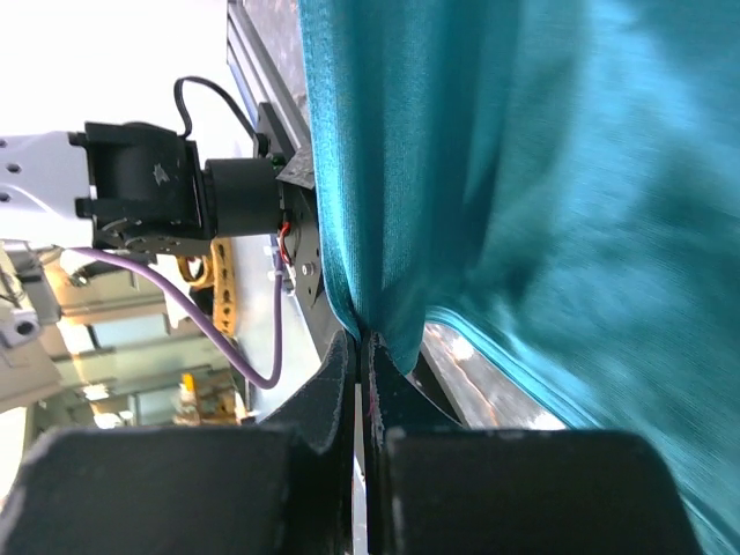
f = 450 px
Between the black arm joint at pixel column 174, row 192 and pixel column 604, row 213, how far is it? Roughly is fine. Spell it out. eleven inches
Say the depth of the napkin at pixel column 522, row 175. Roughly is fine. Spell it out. six inches
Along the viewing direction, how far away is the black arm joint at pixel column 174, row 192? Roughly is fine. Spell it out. twelve inches
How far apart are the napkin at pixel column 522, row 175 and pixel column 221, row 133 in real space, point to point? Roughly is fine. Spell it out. twenty-four inches
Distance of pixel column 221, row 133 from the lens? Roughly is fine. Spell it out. twenty-six inches
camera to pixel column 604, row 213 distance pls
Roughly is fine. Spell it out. five inches
